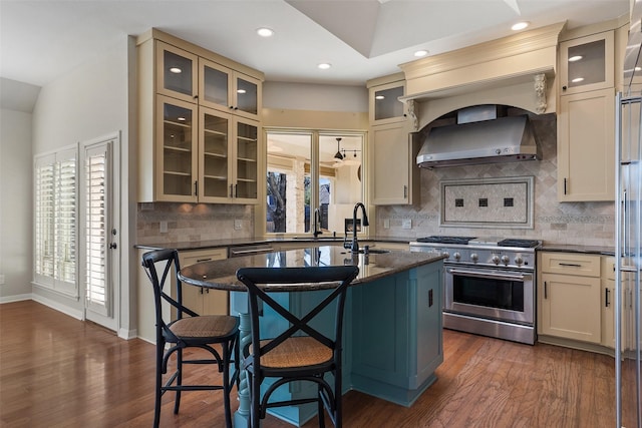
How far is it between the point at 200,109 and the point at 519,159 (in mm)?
3300

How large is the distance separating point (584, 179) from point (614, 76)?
0.90 metres

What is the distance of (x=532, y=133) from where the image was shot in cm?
364

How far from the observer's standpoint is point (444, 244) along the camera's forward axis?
3.79m

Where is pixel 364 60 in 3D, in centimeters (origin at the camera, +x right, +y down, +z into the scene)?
(47, -167, 405)

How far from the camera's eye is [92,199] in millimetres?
3912

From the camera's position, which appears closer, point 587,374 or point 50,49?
point 587,374

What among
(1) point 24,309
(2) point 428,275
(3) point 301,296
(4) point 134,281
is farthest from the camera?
(1) point 24,309

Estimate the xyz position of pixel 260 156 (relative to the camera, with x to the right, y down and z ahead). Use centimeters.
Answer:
(-74, -69, 453)

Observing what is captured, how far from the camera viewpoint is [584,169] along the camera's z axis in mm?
3354

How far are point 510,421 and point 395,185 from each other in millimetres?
2811

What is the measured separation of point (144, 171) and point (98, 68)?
142cm

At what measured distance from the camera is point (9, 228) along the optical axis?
5.05m

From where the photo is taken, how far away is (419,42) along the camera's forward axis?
359 centimetres

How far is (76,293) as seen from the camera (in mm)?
4293

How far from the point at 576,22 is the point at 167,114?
149 inches

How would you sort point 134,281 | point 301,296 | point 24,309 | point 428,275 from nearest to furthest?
point 301,296, point 428,275, point 134,281, point 24,309

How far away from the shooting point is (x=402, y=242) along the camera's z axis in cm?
421

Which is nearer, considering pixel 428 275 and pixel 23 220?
pixel 428 275

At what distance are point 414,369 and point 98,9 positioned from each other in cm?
364

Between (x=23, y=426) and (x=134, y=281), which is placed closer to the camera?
(x=23, y=426)

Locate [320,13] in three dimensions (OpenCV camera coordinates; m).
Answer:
(0.00, -1.74, 3.23)

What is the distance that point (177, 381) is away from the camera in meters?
2.51
